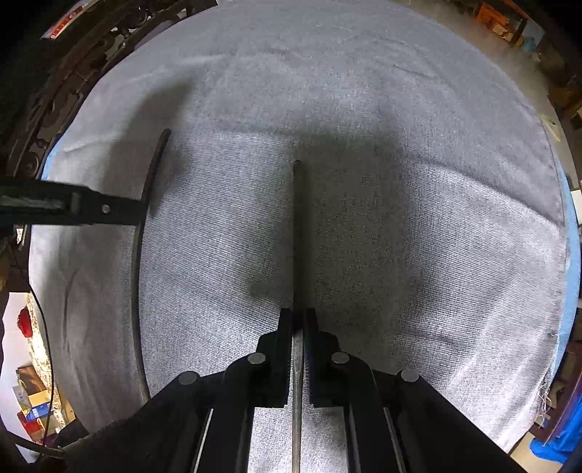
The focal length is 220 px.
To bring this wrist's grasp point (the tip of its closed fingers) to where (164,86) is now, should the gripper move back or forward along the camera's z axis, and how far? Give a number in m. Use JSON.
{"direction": "forward", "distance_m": 0.020}

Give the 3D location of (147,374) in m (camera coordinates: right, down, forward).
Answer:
(-0.111, 0.089, 0.125)

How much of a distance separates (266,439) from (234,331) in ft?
0.26

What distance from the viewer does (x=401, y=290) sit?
0.11m

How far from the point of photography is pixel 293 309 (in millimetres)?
117

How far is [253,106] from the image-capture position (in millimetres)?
131

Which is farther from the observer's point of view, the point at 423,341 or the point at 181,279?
the point at 181,279

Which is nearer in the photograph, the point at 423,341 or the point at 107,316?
the point at 423,341

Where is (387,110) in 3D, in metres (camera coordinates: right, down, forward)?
(0.064, -0.100, 0.119)

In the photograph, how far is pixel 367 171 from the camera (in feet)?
0.39

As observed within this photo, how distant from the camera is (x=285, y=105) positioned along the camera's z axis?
0.13 metres

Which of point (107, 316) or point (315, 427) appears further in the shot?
point (107, 316)

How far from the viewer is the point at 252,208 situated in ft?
0.41

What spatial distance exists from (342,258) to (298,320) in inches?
1.60

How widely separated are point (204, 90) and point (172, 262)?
0.479 ft

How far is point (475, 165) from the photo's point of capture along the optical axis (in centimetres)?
10.9

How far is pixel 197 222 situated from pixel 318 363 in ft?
0.35

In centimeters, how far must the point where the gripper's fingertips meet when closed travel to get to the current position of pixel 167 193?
12.1

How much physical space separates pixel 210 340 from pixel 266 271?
5.5 cm

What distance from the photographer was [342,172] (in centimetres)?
12.0

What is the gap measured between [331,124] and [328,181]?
0.04 m

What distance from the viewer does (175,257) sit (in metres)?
0.13

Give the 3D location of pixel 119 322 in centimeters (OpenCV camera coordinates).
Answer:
(-13.7, 5.1, 12.9)

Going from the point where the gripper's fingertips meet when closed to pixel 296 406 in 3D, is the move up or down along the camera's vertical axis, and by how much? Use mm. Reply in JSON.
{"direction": "down", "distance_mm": 52}

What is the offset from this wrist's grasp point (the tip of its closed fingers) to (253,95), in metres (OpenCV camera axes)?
(-0.032, -0.156, 0.003)
